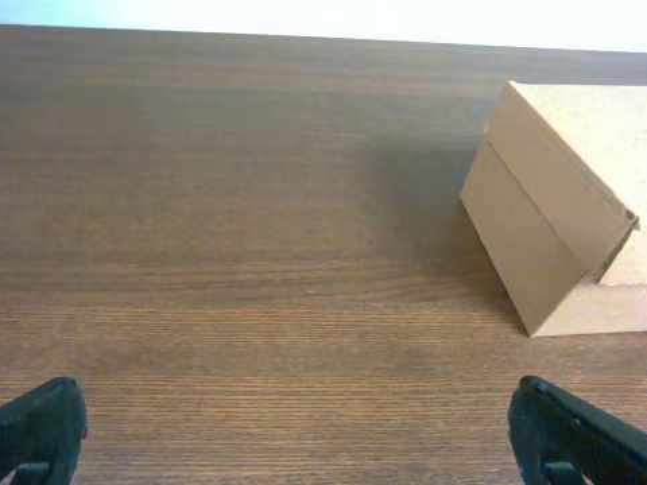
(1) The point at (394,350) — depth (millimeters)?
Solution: around 264 mm
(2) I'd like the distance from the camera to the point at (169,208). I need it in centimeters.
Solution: around 33 cm
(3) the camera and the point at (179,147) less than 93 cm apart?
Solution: yes
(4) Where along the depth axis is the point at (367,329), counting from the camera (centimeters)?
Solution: around 27 cm
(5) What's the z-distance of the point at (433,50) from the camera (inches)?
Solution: around 23 in
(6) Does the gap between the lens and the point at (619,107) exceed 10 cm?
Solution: yes
